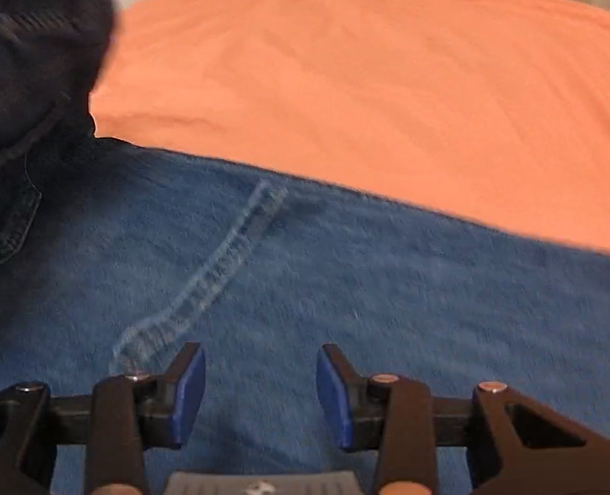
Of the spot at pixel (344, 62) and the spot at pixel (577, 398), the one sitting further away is the spot at pixel (344, 62).
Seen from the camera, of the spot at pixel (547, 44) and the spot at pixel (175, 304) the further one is the spot at pixel (547, 44).
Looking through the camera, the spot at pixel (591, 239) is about 0.305 metres away.
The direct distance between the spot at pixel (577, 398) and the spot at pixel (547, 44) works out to 0.526 metres.
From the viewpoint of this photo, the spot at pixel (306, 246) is 0.309 metres away.
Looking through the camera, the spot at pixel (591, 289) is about 0.272 metres away.
